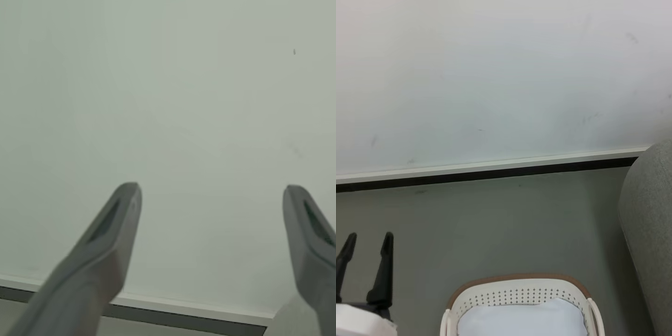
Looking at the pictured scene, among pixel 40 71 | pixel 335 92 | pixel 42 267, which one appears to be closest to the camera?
pixel 335 92

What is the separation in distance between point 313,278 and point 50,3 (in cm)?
67.1

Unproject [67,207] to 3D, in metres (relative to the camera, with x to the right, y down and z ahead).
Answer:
(-0.204, 0.080, 0.777)

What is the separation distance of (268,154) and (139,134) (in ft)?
0.78

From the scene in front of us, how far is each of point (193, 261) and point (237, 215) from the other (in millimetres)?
144

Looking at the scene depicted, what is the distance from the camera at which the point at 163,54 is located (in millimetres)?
611

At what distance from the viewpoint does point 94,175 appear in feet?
2.40

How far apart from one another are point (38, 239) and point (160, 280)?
0.926 feet

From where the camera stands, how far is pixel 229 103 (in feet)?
2.00

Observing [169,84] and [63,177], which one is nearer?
[169,84]

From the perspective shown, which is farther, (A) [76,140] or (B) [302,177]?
(A) [76,140]

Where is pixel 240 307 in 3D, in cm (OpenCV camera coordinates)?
(15.2, 29.7, 75.5)

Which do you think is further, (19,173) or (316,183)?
(19,173)

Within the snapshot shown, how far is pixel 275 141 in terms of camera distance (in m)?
0.61

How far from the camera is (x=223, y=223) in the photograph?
69.3cm

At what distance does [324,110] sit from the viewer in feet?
1.86

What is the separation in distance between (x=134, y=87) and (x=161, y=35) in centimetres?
10.1

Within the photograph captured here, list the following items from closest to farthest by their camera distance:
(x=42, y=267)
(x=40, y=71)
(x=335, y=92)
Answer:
(x=335, y=92) → (x=40, y=71) → (x=42, y=267)

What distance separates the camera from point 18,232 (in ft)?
2.75

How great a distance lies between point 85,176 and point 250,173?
0.32 m

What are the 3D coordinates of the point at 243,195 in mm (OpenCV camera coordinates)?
(138, 51, 661)

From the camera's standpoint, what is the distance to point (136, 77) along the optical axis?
638 mm

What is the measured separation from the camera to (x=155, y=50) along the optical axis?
0.61m
